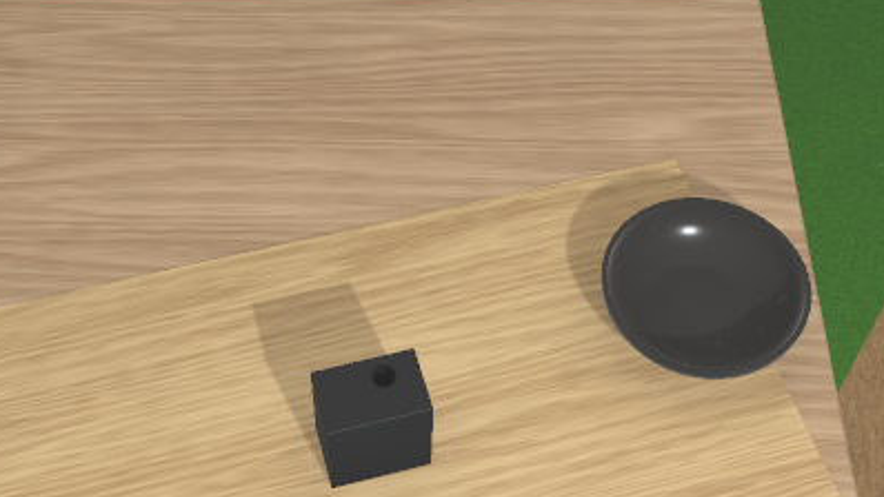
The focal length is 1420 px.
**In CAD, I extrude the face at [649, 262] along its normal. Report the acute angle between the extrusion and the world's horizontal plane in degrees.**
About 60°

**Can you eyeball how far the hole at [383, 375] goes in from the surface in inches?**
About 0.9 inches

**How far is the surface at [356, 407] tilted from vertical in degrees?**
About 90°

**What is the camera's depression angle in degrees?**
About 56°

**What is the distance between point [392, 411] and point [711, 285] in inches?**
About 9.8 inches

